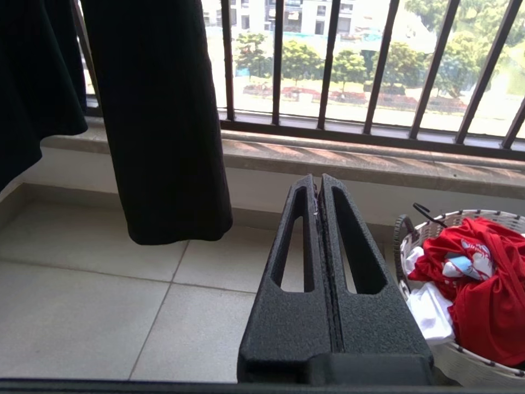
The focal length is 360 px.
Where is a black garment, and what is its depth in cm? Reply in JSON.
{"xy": [147, 39], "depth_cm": 30.0}
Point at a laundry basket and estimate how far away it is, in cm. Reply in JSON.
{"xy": [466, 367], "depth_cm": 53.9}
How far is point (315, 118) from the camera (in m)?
1.003
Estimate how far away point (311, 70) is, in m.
0.924
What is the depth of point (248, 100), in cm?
100.4
